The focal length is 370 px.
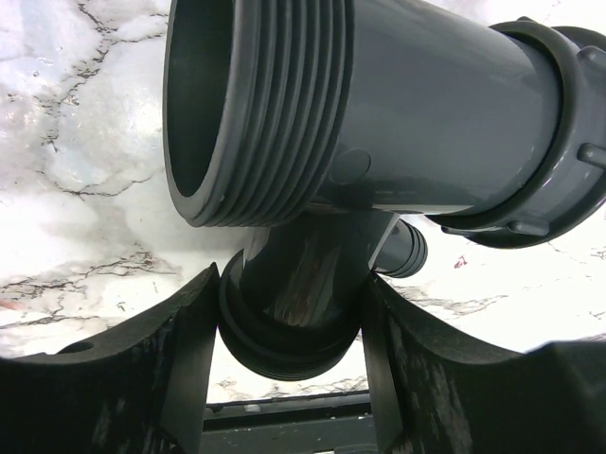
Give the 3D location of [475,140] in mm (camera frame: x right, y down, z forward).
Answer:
(40, -21, 86)

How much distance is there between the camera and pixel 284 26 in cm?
6.3

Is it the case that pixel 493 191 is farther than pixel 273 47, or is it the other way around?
pixel 493 191

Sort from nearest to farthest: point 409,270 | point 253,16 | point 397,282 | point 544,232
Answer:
point 253,16 → point 544,232 → point 409,270 → point 397,282

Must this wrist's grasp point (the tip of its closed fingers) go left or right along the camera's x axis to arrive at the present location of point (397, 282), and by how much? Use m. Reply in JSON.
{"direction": "right", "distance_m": 0.055}

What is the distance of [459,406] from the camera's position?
0.179ft

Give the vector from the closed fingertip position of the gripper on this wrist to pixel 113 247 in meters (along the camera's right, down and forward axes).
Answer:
(-0.076, -0.012, 0.008)

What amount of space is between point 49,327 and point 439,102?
0.20 metres

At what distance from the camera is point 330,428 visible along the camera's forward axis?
0.27m

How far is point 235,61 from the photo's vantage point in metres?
0.06

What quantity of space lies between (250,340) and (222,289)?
22mm

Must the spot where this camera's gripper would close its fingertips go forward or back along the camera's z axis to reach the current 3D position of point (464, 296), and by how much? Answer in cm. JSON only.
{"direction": "forward", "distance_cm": 6.3}

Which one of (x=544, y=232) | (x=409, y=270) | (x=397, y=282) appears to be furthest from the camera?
(x=397, y=282)

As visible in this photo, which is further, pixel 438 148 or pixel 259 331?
pixel 259 331

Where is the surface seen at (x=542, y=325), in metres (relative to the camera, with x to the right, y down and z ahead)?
(0.155, 0.064, 0.242)

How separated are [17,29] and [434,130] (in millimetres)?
125

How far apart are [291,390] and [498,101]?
0.680ft

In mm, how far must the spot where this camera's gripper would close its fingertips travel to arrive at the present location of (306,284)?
39

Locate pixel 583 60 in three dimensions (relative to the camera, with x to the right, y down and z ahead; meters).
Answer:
(0.067, -0.041, 0.089)

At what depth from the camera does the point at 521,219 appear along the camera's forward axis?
103 mm

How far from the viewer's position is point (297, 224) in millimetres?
104

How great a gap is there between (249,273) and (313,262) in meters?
0.02

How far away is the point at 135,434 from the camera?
72 millimetres

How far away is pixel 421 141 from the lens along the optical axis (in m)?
0.08

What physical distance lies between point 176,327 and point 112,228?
80mm

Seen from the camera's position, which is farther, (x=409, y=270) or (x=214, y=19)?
(x=409, y=270)

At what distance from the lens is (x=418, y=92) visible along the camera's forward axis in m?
0.08
